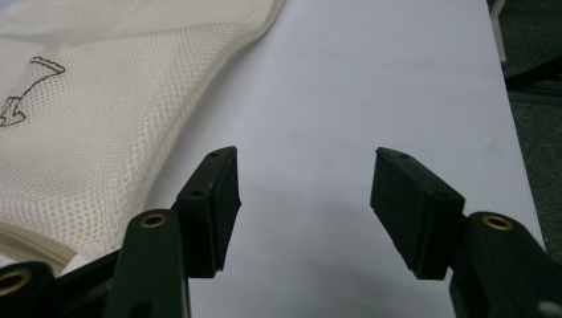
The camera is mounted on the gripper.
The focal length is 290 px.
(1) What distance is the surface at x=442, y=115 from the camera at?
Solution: Looks like 19.7 cm.
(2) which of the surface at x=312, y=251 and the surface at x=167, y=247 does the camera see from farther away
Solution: The surface at x=312, y=251 is farther.
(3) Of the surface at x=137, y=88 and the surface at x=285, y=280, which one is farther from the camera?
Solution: That's the surface at x=137, y=88.
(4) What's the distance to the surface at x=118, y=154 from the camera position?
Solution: The surface at x=118, y=154 sits about 19.4 cm away.
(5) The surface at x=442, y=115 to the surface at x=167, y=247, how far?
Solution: Estimated: 19.8 cm.
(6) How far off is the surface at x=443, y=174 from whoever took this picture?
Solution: Roughly 17.0 cm from the viewpoint.
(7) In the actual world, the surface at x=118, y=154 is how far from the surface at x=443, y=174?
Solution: About 20.8 cm apart.
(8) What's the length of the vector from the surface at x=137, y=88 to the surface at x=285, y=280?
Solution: Around 19.5 cm.
